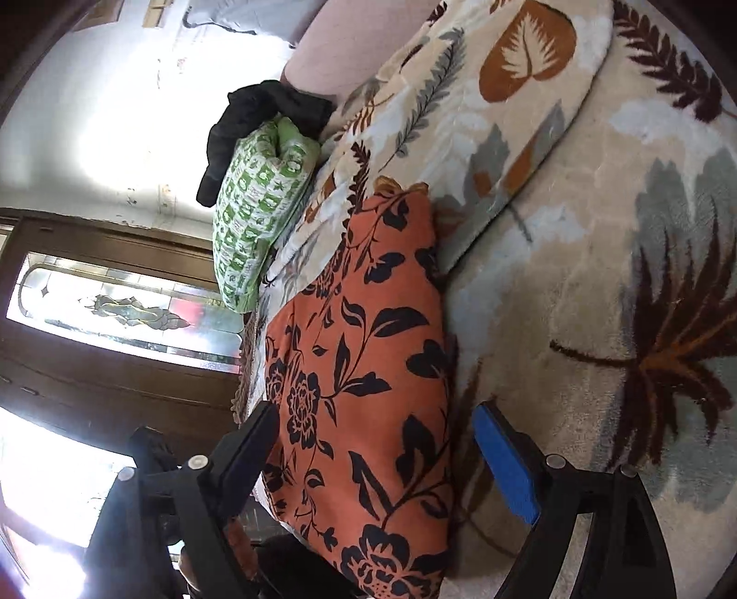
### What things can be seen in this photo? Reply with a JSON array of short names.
["folded orange cloth with black flowers", "leaf-patterned blanket", "green and white patterned cloth bundle", "black cloth", "pillows", "wooden door with decorative glass", "gripper jaws"]

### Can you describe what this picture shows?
A gripper is over a bed with a leaf-patterned blanket, where an orange cloth with black flowers lies folded near a green and white bundle and a black cloth, with a wooden door and decorative glass in the background.

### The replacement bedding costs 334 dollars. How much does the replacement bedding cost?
334 dollars

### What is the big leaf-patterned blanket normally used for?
Keeping warm in bed

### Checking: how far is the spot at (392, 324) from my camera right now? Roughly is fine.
15 centimeters, roughly.

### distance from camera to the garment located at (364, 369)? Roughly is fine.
Close to 16 centimeters.

